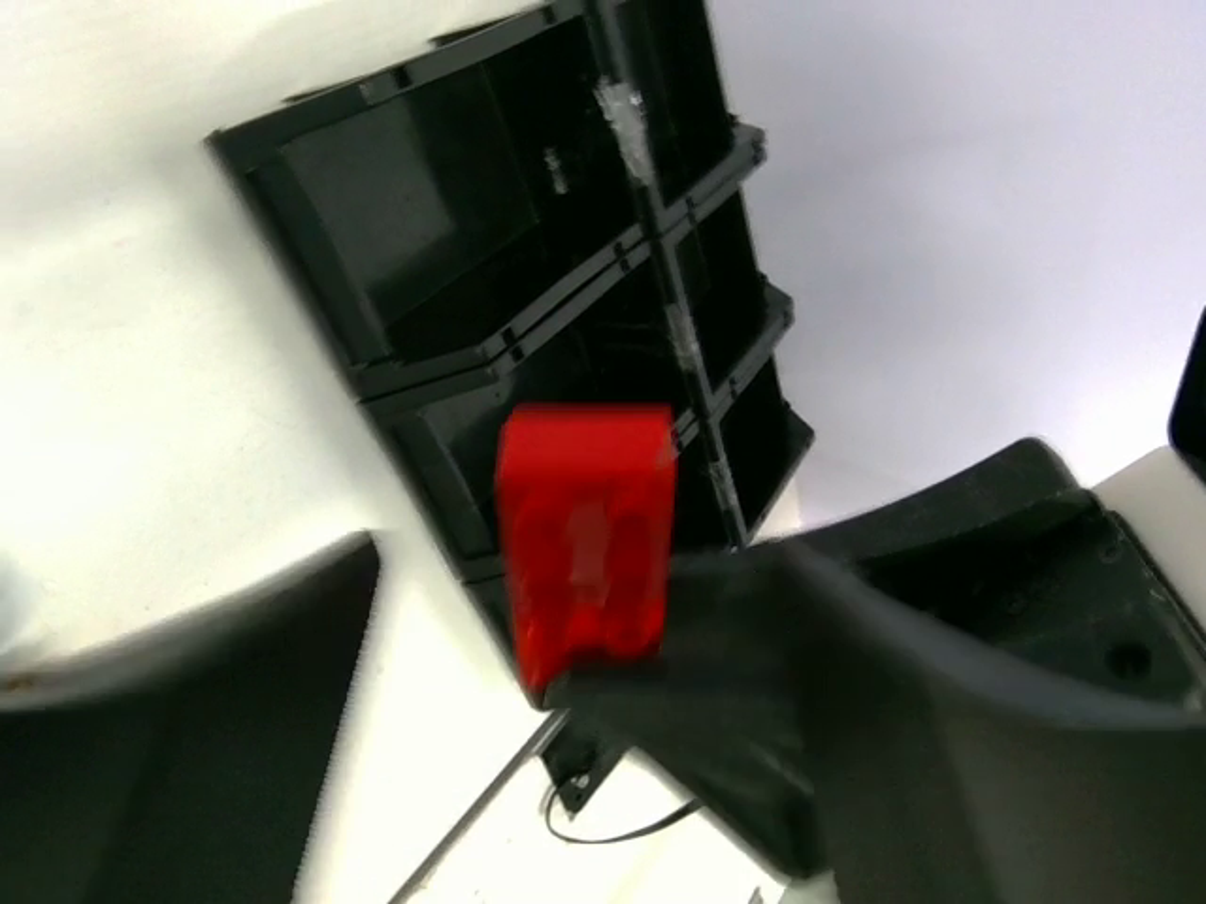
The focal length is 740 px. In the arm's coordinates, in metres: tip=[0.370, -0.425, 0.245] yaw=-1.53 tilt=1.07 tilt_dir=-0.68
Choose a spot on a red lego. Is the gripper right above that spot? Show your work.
Red lego: pixel (585, 475)
Going straight down, the gripper lands at: (571, 544)
Error right in the picture ~ -0.009 m
Error up in the picture ~ 0.016 m
Picture right, in the arm's axes = (cos(yaw), sin(yaw)) = (cos(-1.53), sin(-1.53)) = (0.041, -0.999)
Picture up, in the arm's axes = (-sin(yaw), cos(yaw)) = (0.999, 0.041)
Move = error right * picture right + error up * picture up = -0.009 * (0.041, -0.999) + 0.016 * (0.999, 0.041) = (0.016, 0.010) m
New position = tip + move = (0.370, -0.425) + (0.016, 0.010) = (0.386, -0.415) m
Length of the move = sqrt(0.016**2 + 0.010**2) = 0.019 m
Lined up (within 0.02 m)? 0.019 < 0.02, so yes
